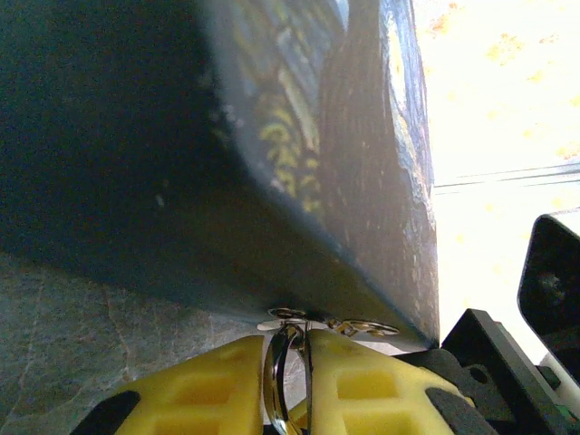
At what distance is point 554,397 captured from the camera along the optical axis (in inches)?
4.97

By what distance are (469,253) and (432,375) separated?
79.8cm

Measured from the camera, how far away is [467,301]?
73.4cm

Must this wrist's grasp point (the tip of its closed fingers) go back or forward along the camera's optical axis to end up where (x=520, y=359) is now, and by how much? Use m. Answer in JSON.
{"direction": "forward", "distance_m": 0.036}

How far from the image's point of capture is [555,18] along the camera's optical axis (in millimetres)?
471

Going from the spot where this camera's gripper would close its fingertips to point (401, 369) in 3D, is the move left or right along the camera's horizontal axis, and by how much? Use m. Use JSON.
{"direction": "right", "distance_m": 0.022}

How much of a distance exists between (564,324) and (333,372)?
0.296 feet

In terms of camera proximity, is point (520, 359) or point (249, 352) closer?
point (249, 352)

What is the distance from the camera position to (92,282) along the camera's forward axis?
0.303 ft

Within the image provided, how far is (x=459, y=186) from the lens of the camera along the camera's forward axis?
820mm

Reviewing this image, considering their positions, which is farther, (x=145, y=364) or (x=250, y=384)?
(x=145, y=364)

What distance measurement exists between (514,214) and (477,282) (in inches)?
6.75

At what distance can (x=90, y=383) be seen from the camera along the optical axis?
9.0 centimetres

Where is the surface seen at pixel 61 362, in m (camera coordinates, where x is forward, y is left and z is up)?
(0.084, 0.053, -0.034)

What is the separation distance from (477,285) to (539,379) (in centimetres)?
69.3

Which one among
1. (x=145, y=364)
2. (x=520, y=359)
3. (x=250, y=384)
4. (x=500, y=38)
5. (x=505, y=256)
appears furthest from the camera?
(x=505, y=256)

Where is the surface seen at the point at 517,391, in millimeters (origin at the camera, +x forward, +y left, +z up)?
(117, -77, -58)

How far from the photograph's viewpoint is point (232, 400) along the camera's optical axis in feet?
0.200

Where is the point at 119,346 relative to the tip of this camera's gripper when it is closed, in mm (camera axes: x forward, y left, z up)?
(4, 47, -1)

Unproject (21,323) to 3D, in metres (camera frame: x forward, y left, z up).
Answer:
(0.077, 0.058, -0.023)

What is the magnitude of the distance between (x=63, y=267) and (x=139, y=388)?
1.48 inches

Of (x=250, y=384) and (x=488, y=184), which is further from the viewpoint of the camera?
(x=488, y=184)

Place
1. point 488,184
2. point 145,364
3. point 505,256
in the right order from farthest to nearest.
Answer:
1. point 488,184
2. point 505,256
3. point 145,364

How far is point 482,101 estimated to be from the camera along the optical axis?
611mm

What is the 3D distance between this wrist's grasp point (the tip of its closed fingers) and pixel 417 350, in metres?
0.071

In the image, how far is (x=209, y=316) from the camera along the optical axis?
13.3 cm

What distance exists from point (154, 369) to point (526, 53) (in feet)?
2.099
